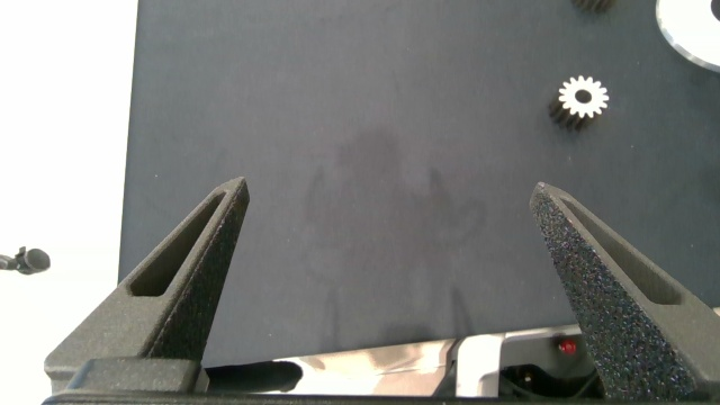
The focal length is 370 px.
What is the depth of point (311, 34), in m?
0.403
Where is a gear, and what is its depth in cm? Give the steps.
Pixel: (578, 105)
Endpoints: (562, 86), (593, 117)
Size in the image = √((593 - 562)² + (117 - 86)²) = 44 px
True size ≈ 3.9 cm
Distance from the camera = focal length · true size / size in the image = 370 · 3.9 / 44 = 32.8 cm
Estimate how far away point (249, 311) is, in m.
0.328
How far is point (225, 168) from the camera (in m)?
0.368
